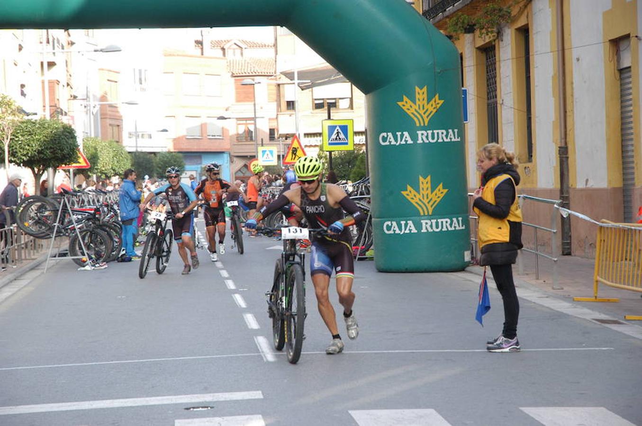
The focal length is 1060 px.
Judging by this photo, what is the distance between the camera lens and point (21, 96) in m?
47.0

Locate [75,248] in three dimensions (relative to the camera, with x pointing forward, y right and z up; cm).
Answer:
(2020, -467, -68)

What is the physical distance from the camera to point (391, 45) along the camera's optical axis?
1603 cm

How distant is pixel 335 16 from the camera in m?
15.9

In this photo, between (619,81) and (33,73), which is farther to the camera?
(33,73)

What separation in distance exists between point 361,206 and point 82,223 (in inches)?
219

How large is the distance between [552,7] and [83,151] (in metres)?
34.5

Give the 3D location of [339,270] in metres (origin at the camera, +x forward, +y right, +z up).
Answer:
(9.01, 0.15, -0.48)

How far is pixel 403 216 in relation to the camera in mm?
16375

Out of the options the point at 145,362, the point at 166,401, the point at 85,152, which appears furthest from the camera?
the point at 85,152

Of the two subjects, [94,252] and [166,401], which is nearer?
[166,401]

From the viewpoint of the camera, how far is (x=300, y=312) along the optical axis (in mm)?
8320

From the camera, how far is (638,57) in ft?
53.6

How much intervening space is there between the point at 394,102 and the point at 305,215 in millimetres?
7556

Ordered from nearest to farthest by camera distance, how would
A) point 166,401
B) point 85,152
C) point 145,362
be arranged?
point 166,401, point 145,362, point 85,152

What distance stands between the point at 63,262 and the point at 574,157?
1064cm

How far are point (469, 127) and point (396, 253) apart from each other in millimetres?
10278

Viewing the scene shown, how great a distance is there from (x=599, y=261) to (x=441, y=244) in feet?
14.3

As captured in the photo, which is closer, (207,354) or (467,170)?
(207,354)

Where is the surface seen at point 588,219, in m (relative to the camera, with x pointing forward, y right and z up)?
(11.77, 2.96, -0.07)

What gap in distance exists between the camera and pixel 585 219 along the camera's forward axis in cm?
1171

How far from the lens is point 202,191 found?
20484 mm

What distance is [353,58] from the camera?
16.2m
